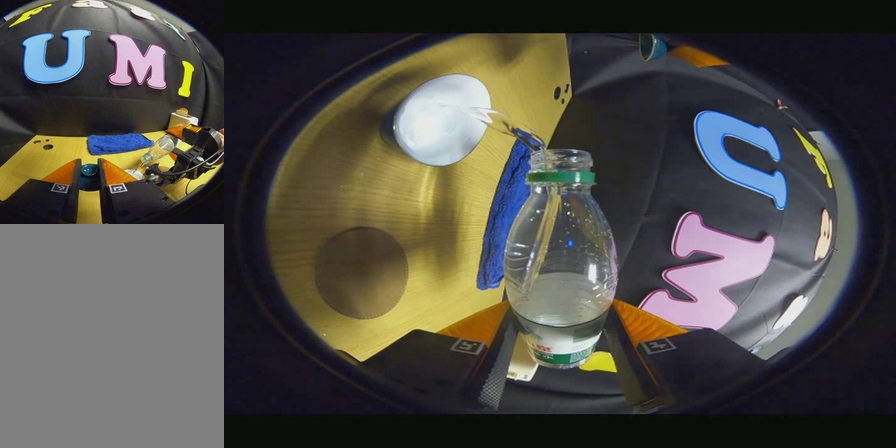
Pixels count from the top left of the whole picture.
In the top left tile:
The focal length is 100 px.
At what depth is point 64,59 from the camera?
330 mm

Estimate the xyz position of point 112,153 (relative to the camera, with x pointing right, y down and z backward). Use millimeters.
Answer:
(9, 215, -427)

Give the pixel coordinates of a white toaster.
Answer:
(181,119)

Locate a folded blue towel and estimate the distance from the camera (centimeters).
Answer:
[118,144], 48.1 centimeters

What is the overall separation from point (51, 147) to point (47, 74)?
0.387 m

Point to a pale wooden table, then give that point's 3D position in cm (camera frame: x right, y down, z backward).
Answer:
(62, 152), at (-21.1, 20.9, -37.7)

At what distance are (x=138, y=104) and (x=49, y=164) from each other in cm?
52.1

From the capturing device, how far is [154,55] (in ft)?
1.426

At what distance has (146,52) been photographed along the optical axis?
0.419 metres

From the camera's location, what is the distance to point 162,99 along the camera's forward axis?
22.00 inches

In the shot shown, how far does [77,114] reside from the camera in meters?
0.470

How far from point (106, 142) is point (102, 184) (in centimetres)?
43.1

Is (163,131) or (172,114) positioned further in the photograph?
(163,131)

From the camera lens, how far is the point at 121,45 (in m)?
0.376

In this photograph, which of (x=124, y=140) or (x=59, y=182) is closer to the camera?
(x=59, y=182)

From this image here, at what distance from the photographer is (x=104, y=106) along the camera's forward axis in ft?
1.577

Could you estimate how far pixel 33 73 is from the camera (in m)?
0.303

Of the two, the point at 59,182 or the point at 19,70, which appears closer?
the point at 59,182

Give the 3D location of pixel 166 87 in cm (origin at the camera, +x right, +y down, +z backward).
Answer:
(34.1, -16.8, -52.8)

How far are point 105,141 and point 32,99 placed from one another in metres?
0.436
